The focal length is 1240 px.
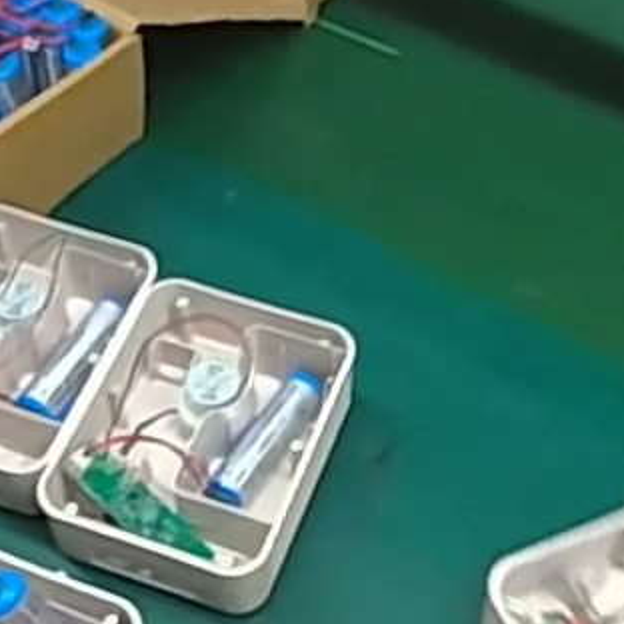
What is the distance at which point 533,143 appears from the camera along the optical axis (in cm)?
70.9

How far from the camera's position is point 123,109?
2.085 feet

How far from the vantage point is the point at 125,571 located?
1.633 feet

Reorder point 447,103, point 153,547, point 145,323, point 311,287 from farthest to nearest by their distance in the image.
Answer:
point 447,103 > point 311,287 > point 145,323 > point 153,547

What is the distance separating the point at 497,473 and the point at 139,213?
0.747 feet

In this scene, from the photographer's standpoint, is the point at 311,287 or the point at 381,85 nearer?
the point at 311,287

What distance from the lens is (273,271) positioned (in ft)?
2.06

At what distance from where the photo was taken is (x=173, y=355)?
1.855 feet

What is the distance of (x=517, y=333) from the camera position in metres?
0.62

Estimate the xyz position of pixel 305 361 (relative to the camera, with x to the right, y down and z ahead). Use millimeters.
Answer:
(-3, 22, 547)

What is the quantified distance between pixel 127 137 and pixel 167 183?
0.03 meters

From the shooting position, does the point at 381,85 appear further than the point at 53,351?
Yes

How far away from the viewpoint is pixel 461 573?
52.2 centimetres

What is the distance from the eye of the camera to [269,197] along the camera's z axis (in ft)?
2.19

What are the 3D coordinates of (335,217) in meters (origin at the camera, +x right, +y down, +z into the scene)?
(0.012, -0.050, 0.667)

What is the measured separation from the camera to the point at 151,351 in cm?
55.8

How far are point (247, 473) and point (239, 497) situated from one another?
1.1cm

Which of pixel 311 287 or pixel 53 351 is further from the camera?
pixel 311 287

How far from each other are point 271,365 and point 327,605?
10.8 centimetres

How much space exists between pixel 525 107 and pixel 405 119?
72 mm

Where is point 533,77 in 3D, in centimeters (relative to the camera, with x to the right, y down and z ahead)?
(13.0, -13.7, 74.6)

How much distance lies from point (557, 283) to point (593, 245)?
36mm

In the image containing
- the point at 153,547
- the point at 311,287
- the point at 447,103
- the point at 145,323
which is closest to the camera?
the point at 153,547
